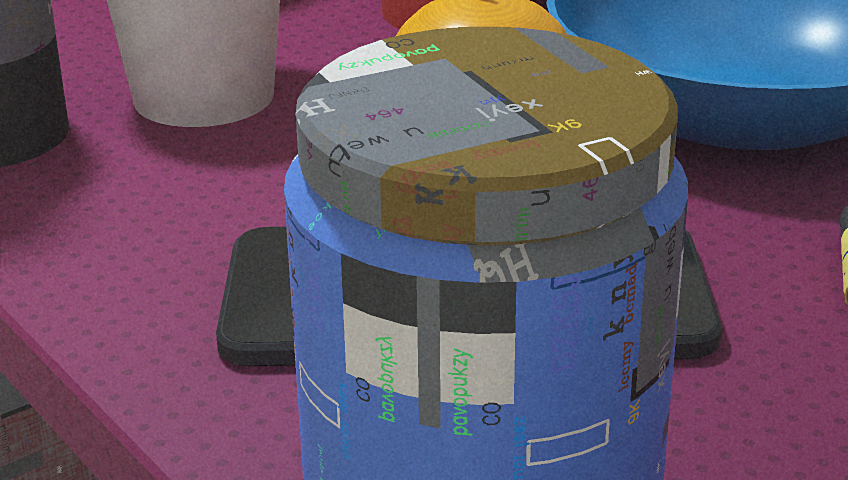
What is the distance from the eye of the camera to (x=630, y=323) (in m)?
0.305

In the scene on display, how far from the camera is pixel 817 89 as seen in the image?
500mm

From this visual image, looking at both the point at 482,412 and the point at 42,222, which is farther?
the point at 42,222

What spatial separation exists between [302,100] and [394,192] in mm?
40

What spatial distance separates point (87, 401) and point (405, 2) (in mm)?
290

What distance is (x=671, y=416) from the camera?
0.415 metres

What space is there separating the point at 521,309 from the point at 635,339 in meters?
0.031

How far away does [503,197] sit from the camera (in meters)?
0.283

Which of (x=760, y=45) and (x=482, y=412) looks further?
(x=760, y=45)

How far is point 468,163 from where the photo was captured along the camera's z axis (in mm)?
288

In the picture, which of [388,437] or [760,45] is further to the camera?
[760,45]

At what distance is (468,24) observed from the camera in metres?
0.503

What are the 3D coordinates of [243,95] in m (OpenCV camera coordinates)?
(-0.071, -0.056, 0.582)

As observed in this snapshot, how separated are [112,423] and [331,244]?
0.472 feet

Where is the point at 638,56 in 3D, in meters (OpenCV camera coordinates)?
(0.088, -0.076, 0.613)

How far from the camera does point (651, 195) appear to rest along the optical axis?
30.1 cm

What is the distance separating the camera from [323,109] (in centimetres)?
31.0

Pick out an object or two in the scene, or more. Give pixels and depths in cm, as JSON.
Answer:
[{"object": "jar", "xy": [485, 260], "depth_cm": 28.9}]
